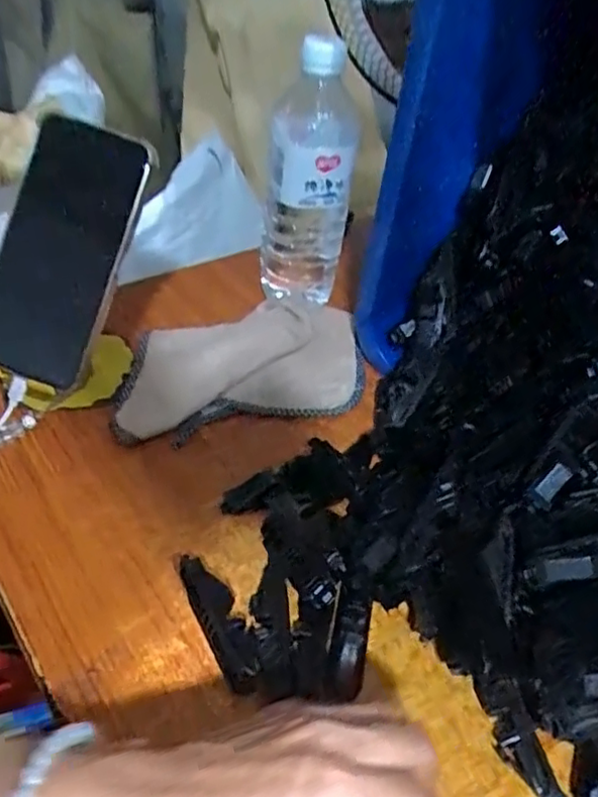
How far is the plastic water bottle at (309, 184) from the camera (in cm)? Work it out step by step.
Opposite edges: (322, 34), (303, 298)
Real size ~ 21.7 cm
Size in the image = sqrt((322 - 303)**2 + (298 - 34)**2) = 265 px
Focal length ~ 640 px
Distance from the camera = focal length * real size / size in the image = 640 * 21.7 / 265 = 52.4 cm
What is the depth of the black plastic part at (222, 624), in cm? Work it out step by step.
Opposite edges: (186, 554), (251, 695)
Real size ~ 8.4 cm
Size in the image = sqrt((251 - 186)**2 + (695 - 554)**2) = 155 px
Distance from the camera = focal length * real size / size in the image = 640 * 8.4 / 155 = 34.7 cm
